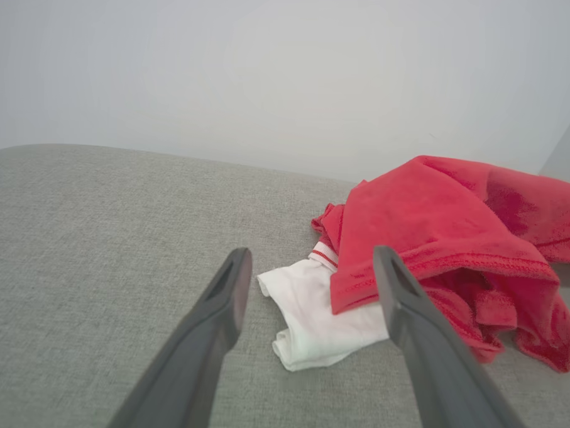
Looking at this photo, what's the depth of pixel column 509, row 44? 47.3 centimeters.
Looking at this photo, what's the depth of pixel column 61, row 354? 17.1 centimeters.
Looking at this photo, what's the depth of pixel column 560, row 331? 17.5 centimeters.
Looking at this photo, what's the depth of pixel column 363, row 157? 61.2 centimeters.
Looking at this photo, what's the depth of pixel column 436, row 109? 54.7 centimeters.
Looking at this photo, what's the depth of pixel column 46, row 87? 56.3 centimeters.
